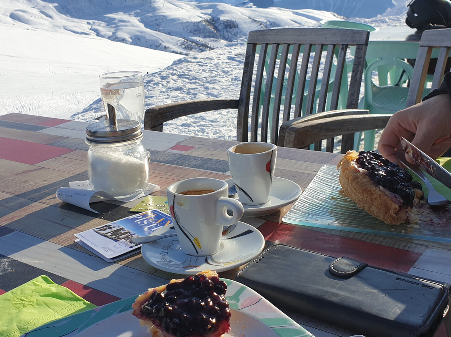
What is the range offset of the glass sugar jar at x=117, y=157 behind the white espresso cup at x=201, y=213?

0.166 m

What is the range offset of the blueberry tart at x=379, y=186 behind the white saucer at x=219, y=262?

0.108 m

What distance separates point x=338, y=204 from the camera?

0.733 m

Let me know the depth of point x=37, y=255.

0.642 m

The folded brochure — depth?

0.675 m

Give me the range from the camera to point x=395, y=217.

0.672 m

